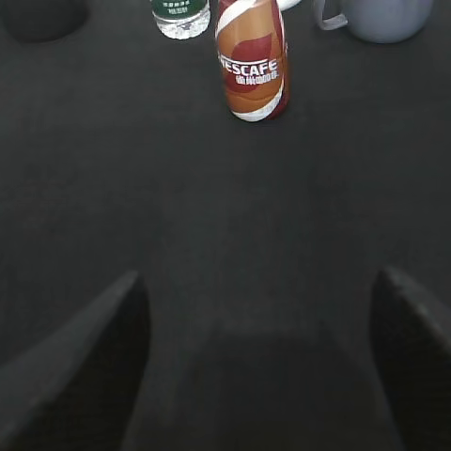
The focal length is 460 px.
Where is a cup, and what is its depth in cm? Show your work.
Location: (375, 21)
Edges: (316, 21), (426, 21)
Span in pixels = 426 - 316 = 110 px
Real span ≈ 9.6 cm
Depth = focal length × real span / span in pixels = 460 × 9.6 / 110 = 40.1 cm
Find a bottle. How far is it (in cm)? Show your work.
Location: (250, 28)
Edges: (220, 63), (287, 53)
Span in pixels = √((287 - 220)² + (63 - 53)²) = 68 px
Real span ≈ 4.9 cm
Depth = focal length × real span / span in pixels = 460 × 4.9 / 68 = 33.1 cm
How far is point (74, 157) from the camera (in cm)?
36.7
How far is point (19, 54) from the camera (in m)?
0.475
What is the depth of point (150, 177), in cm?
34.4
